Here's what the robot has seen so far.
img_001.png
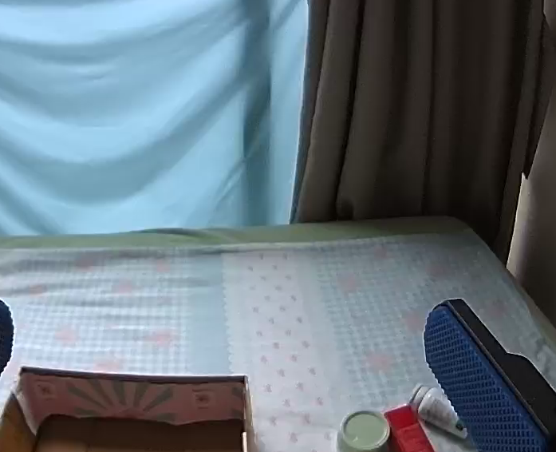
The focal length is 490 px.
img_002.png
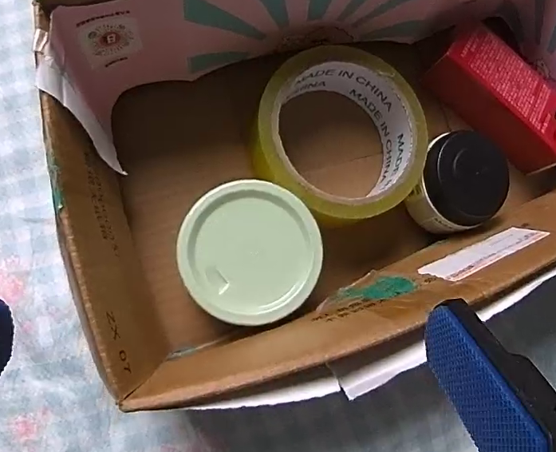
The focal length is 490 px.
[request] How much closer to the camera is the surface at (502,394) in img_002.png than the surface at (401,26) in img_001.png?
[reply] 0.610 m
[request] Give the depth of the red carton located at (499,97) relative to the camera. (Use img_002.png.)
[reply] 0.276 m
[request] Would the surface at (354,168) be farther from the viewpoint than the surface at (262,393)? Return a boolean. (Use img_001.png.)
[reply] true
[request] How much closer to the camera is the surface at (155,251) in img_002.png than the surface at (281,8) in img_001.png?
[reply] 0.470 m
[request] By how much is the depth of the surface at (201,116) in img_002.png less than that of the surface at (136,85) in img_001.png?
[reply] 0.484 m
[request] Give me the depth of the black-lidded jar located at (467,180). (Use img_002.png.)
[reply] 0.261 m
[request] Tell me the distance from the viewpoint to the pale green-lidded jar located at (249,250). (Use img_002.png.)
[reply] 0.236 m
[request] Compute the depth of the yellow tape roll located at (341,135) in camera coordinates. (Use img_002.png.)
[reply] 0.294 m
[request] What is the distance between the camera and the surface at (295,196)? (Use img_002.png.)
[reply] 0.241 m
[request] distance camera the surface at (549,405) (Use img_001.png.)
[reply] 0.076 m
